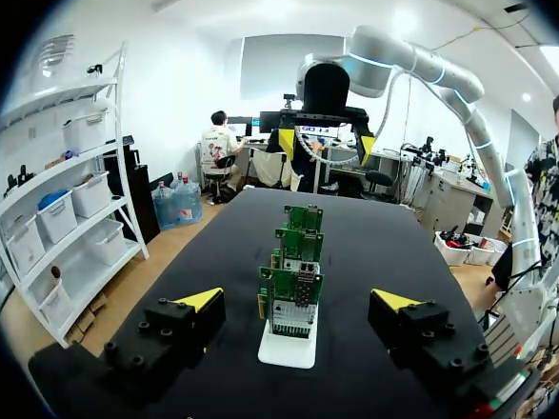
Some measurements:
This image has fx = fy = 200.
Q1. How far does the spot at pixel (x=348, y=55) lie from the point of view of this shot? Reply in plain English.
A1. Relative to the camera, the spot at pixel (x=348, y=55) sits at a depth of 29.5 cm.

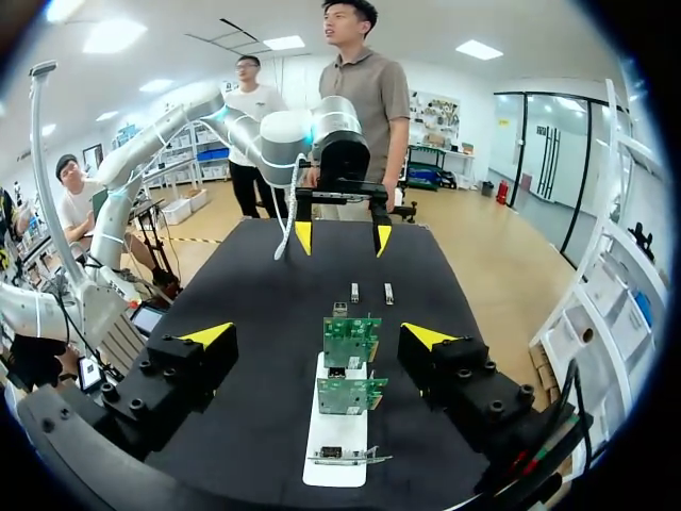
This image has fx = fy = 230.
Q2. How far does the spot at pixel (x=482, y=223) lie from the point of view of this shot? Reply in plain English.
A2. Relative to the camera, the spot at pixel (x=482, y=223) sits at a depth of 243.2 cm.

